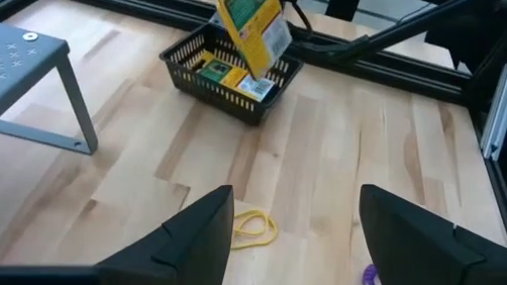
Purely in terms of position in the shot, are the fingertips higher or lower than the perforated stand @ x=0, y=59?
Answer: lower
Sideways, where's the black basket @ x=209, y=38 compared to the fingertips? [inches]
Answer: left by 3.8in
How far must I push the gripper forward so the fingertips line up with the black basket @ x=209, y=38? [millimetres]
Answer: 394mm
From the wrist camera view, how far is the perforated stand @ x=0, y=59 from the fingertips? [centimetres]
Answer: 25.1cm
